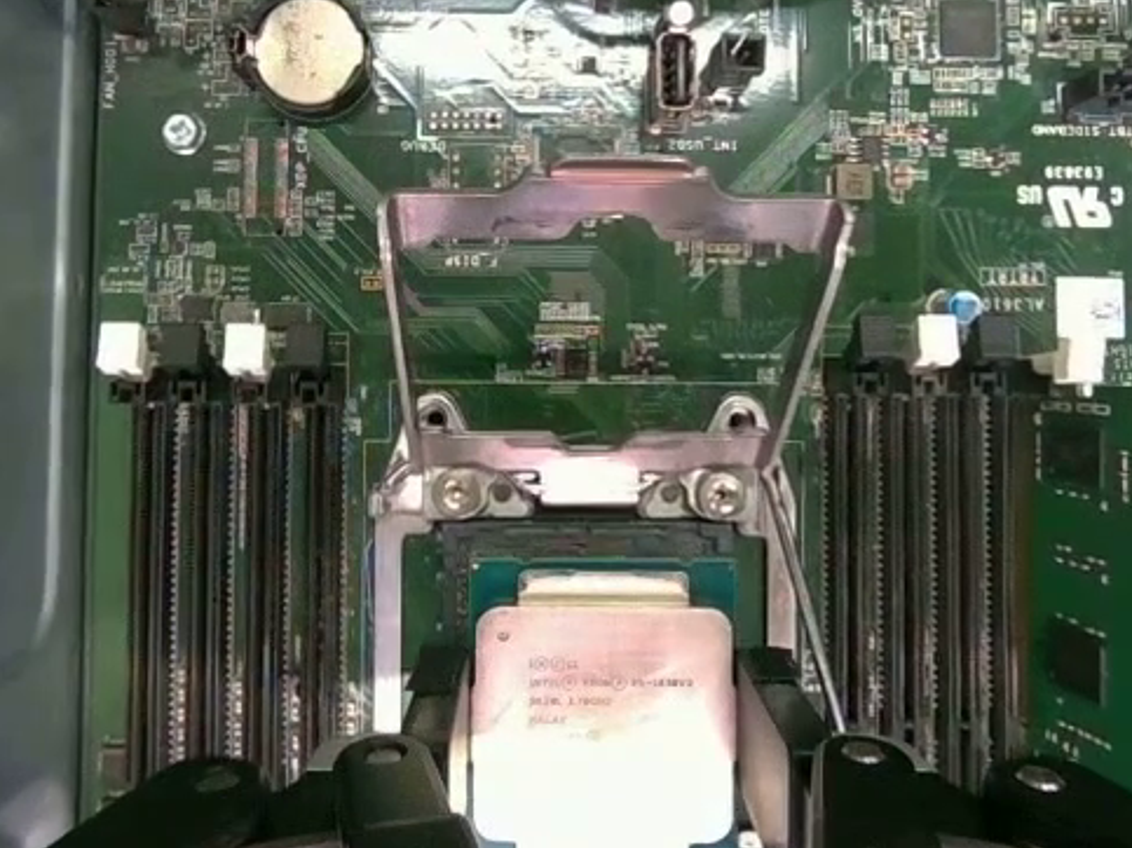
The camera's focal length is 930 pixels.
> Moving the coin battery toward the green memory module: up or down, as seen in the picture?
down
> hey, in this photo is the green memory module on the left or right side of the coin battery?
right
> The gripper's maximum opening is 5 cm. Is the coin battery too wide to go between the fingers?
no
